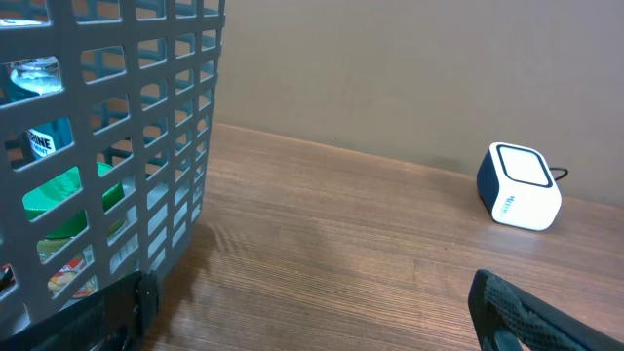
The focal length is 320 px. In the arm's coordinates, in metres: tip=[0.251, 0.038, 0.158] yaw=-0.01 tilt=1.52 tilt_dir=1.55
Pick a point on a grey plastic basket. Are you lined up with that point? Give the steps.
Grey plastic basket: pixel (166, 171)
Going straight down, the gripper lands: below the image
Gap right in the image ≈ -0.093 m
Gap up in the image ≈ 0.119 m
Image right, in the arm's axes = (cos(yaw), sin(yaw)) = (cos(-0.01), sin(-0.01)) = (1.000, -0.010)
Image up, in the arm's axes = (-sin(yaw), cos(yaw)) = (0.010, 1.000)
Move = gap right · image right + gap up · image up = -0.093 · (1.000, -0.010) + 0.119 · (0.010, 1.000) = (-0.092, 0.120) m
New position = tip + move = (0.251, 0.038) + (-0.092, 0.120) = (0.159, 0.158) m
Distance to move = √((-0.092)² + 0.120²) = 0.151 m
Lined up (within 0.02 m)? 0.151 ≥ 0.02, so no
